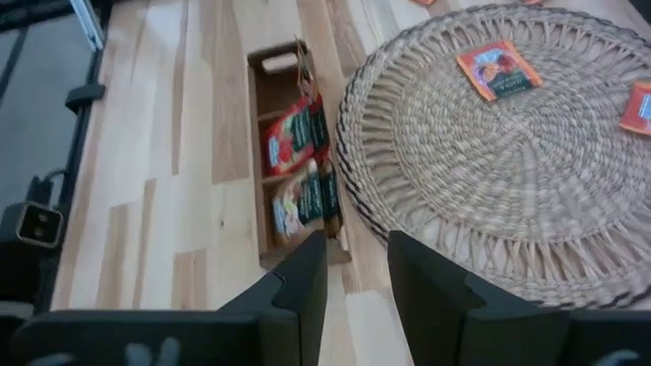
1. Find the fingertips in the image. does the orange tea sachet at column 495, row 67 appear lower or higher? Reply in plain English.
In the image, the orange tea sachet at column 495, row 67 appears higher than the fingertips.
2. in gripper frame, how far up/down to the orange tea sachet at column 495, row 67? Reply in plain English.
It's 50 millimetres up in the gripper's frame.
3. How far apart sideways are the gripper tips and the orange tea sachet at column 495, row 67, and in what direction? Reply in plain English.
184 millimetres to the right.
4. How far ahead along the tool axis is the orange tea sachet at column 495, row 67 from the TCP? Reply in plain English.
The orange tea sachet at column 495, row 67 is 311 millimetres ahead.
